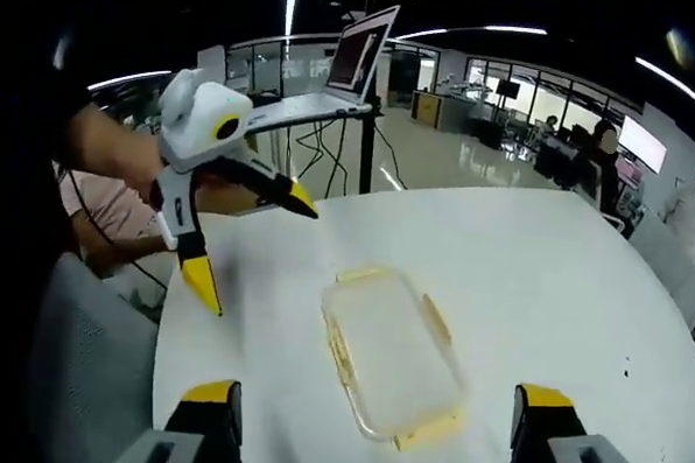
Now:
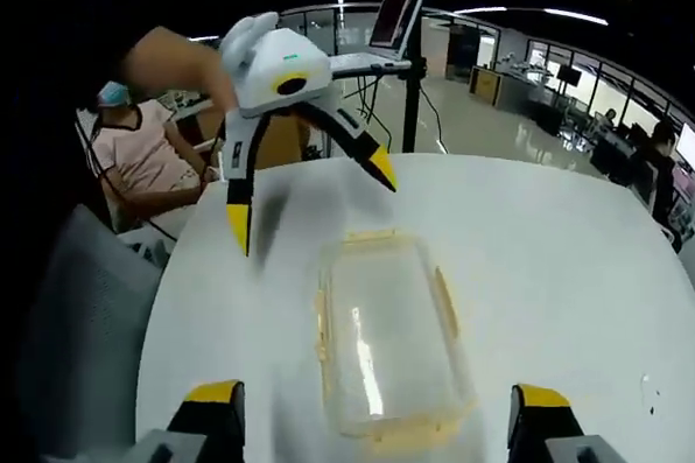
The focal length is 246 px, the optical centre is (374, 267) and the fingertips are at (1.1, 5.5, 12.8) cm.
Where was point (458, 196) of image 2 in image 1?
[425, 229]
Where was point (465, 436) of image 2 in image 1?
[469, 425]
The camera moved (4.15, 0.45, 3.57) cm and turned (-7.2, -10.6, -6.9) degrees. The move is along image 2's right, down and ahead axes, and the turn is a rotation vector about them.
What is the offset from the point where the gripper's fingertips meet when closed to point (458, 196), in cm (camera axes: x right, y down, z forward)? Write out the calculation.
In image 1: (425, 229)
Lens distortion: too large to triangulate
Estimated depth ≈ 31.5 cm
Right of the camera ≈ 11.6 cm
Down from the camera ≈ -9.8 cm
From the fingertips = (right, down, depth) - fingertips = (11.6, -9.8, 31.5) - (1.1, 5.5, 12.8) = (10.5, -15.3, 18.7) cm
Would the fingertips close on that exact spot? no
